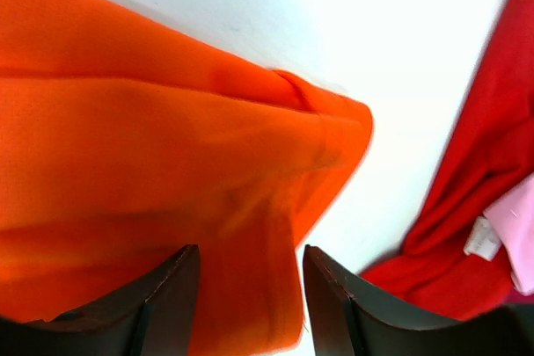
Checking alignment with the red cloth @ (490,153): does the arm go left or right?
Right.

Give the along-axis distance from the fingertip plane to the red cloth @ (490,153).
3.7 inches.

